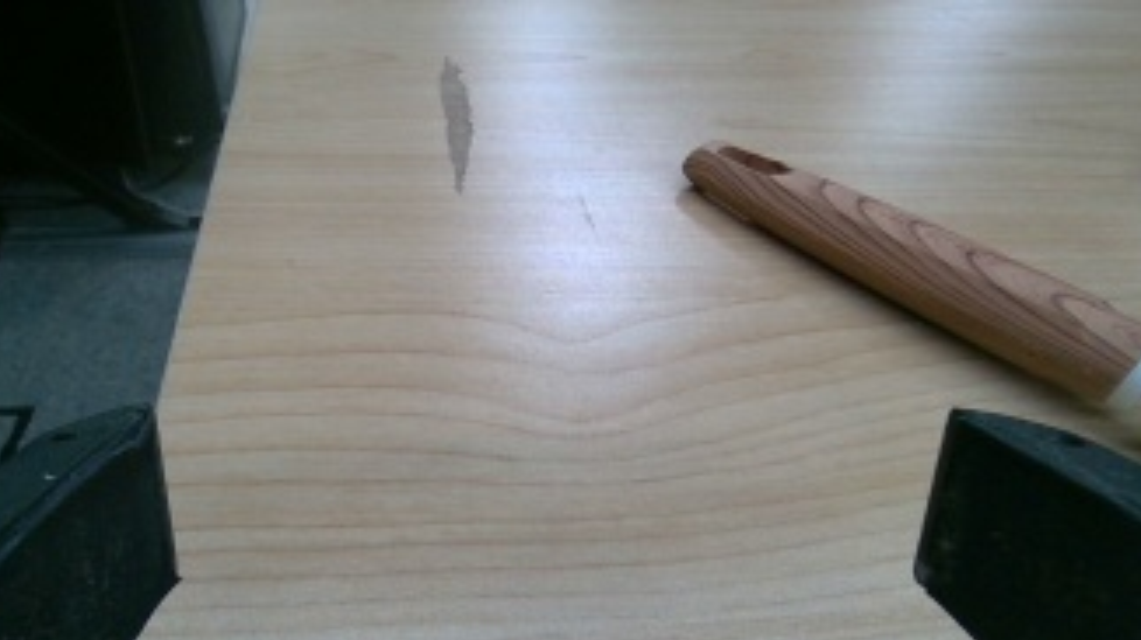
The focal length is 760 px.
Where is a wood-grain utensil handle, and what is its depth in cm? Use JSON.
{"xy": [1013, 309], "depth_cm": 16.6}
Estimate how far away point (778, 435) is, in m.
0.160
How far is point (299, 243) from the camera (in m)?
0.200
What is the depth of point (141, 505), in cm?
8.2
